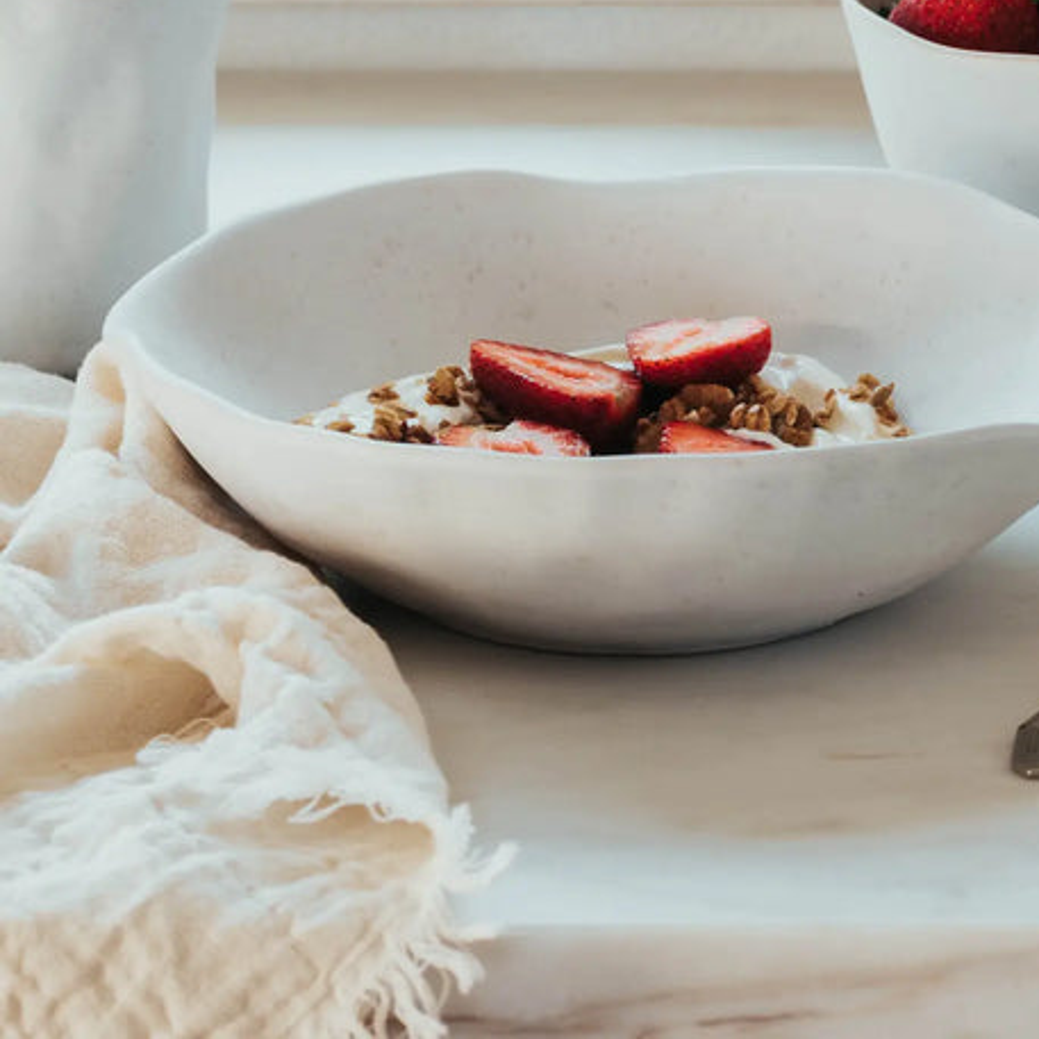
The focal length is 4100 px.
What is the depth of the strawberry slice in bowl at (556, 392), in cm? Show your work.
Opposite edges: (469, 365), (637, 414)
Physical span: about 3.6 cm
Span in the image = sqrt((637 - 469)^2 + (414 - 365)^2) = 175 px
Distance = focal length * physical span / span in the image = 4100 * 3.6 / 175 = 84.3 cm
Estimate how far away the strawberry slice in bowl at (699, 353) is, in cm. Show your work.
Opposite edges: (626, 355), (772, 343)
Physical span: about 3.0 cm
Span in the image = sqrt((772 - 626)^2 + (355 - 343)^2) = 146 px
Distance = focal length * physical span / span in the image = 4100 * 3.0 / 146 = 84.2 cm
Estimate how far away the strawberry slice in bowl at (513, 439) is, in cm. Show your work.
Opposite edges: (435, 436), (586, 441)
Physical span: about 3.0 cm
Span in the image = sqrt((586 - 435)^2 + (441 - 436)^2) = 151 px
Distance = focal length * physical span / span in the image = 4100 * 3.0 / 151 = 81.5 cm
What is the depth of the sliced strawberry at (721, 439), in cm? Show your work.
Opposite edges: (658, 445), (771, 445)
Physical span: about 2.2 cm
Span in the image = 771 - 658 = 113 px
Distance = focal length * physical span / span in the image = 4100 * 2.2 / 113 = 79.8 cm
